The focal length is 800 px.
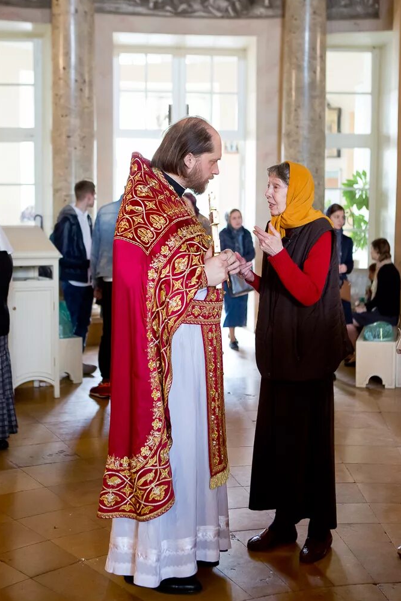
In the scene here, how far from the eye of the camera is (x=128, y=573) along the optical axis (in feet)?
10.7

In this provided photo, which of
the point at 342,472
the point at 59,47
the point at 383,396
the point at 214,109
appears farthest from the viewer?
the point at 214,109

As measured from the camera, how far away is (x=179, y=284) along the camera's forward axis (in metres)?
3.10

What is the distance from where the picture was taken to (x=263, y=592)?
339 cm

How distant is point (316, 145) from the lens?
10.7 metres

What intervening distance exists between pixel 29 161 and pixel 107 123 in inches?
57.9

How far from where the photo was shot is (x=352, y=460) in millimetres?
5335

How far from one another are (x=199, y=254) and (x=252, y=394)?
14.1 feet

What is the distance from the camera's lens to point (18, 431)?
592 cm

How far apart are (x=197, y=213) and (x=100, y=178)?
7.22m

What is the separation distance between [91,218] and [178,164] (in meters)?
4.97

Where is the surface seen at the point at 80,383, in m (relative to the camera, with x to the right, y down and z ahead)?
(-1.13, 0.79, 7.60)

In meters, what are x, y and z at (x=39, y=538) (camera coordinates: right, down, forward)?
(-0.79, 1.17, 3.97)

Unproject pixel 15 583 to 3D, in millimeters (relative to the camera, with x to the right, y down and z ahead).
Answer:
(-801, 1223, 3486)

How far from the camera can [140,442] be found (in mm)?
3119

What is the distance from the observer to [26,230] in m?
7.40

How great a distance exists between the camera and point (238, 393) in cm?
730

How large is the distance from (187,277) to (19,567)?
1598mm

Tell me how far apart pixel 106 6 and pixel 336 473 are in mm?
7961

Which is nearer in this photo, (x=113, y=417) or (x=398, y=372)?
(x=113, y=417)

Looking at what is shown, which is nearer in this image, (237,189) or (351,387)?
(351,387)

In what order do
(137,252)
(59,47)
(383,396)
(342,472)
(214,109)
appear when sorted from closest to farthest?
(137,252)
(342,472)
(383,396)
(59,47)
(214,109)
